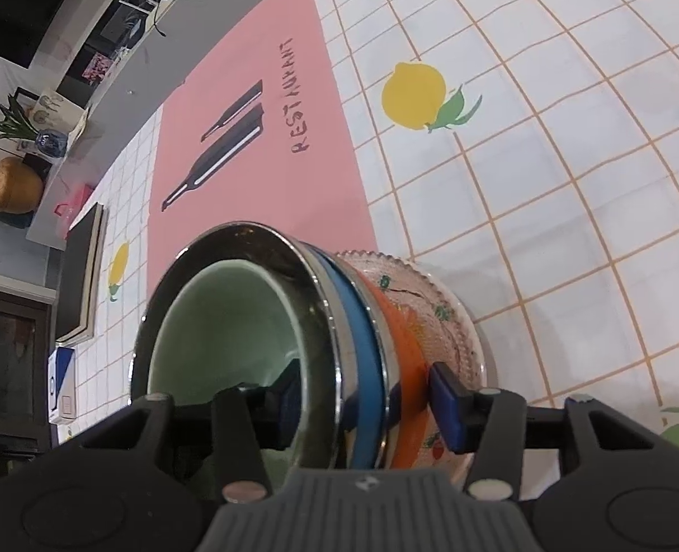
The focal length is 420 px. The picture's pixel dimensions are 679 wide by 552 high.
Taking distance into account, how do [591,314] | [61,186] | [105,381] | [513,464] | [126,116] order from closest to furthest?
[513,464]
[591,314]
[105,381]
[126,116]
[61,186]

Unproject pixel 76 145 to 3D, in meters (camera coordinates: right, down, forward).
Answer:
(-1.232, -0.593, 1.606)

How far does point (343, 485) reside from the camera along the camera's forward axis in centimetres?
5.7

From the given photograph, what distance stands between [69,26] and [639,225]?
6.654 ft

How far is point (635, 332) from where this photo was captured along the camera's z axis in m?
0.152

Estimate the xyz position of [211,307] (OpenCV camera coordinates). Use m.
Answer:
(-0.047, 0.011, 0.150)

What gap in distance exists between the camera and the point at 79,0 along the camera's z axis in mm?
1199

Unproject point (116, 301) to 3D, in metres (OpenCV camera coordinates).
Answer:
(-0.292, 0.033, 0.492)

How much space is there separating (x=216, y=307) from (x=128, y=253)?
16.38 inches

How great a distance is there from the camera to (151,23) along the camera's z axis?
125.5 centimetres

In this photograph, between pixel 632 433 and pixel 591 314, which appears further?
pixel 591 314

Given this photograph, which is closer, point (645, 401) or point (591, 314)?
point (645, 401)

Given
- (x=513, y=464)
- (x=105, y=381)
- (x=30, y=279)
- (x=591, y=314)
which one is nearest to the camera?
(x=513, y=464)

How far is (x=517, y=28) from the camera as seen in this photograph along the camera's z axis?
0.730 ft

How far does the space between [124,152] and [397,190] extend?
1.877 feet

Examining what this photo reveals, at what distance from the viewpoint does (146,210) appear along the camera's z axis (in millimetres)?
487

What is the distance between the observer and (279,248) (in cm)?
12.1

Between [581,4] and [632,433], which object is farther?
[581,4]

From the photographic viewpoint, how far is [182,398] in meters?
0.152

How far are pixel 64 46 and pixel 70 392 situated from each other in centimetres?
165.9

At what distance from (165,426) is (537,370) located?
0.164 m

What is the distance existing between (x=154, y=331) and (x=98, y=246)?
0.514m

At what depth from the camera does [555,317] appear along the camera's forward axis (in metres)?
0.179
